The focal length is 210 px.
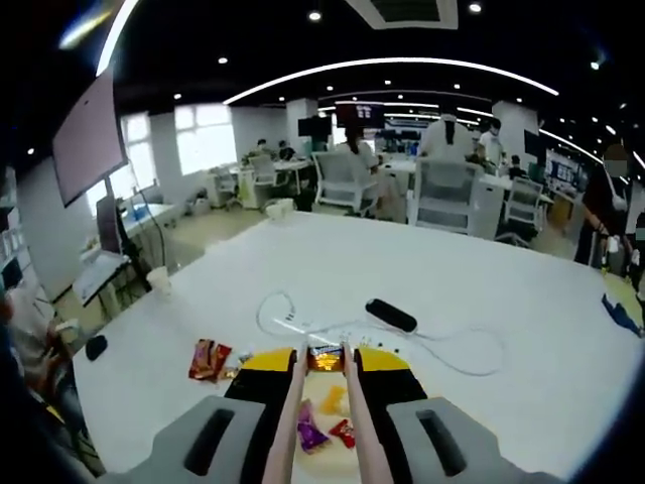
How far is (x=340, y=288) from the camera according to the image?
513 millimetres

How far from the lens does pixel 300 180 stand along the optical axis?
3640 mm

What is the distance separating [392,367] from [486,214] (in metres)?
2.66

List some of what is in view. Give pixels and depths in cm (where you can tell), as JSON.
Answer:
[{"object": "wrapped snack", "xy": [325, 355], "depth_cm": 11.0}, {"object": "container", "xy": [325, 461]}]

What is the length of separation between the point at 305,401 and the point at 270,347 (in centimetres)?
14.5

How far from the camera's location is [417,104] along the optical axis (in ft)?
14.62

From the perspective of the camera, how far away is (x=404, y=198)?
7.640ft

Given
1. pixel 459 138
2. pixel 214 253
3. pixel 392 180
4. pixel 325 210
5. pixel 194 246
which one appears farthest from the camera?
pixel 194 246

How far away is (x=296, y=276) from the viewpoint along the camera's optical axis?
57.2 centimetres

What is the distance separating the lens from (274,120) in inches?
215.15

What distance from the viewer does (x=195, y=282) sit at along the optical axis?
566mm

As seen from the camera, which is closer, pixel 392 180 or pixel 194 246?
pixel 392 180

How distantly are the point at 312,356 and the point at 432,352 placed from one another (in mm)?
320

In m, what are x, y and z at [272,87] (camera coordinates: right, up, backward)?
(-1.315, 4.027, -4.041)

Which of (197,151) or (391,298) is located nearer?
(391,298)

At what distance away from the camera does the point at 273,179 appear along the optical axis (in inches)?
131.39

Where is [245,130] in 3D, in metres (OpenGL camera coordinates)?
(-2.148, 3.192, -4.785)

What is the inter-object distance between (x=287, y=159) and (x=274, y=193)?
1424 millimetres
